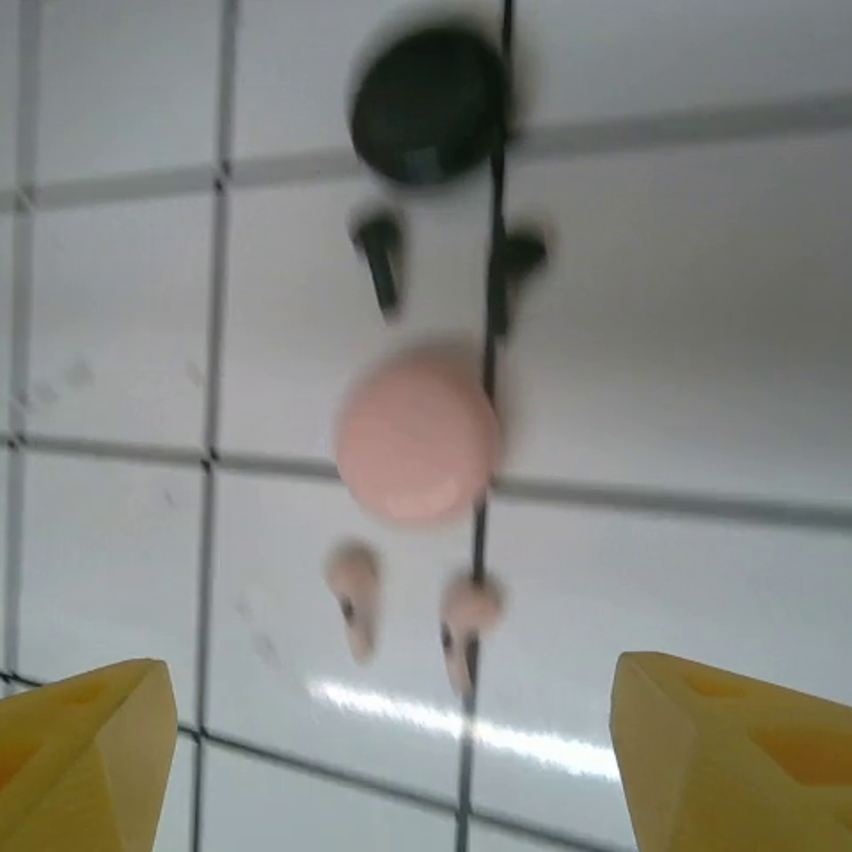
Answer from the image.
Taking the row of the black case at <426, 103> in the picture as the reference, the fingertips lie below it.
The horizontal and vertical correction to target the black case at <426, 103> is 1.2 cm right and 6.8 cm up.
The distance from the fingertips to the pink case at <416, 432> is 11.1 cm.
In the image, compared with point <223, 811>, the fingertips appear higher.
